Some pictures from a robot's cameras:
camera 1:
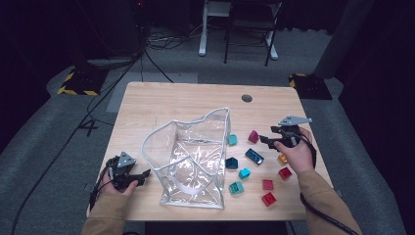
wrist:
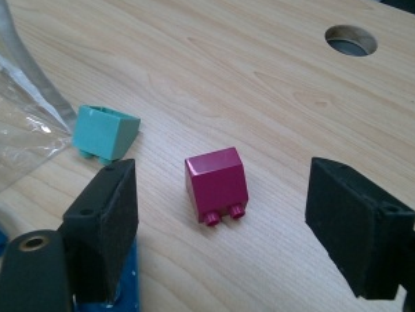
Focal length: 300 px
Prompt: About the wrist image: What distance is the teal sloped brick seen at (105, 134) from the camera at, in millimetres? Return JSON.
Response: {"estimate_mm": 195}

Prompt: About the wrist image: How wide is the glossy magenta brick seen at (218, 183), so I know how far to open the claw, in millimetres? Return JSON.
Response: {"estimate_mm": 33}

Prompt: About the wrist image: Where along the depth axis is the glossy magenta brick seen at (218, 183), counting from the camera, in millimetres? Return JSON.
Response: {"estimate_mm": 172}

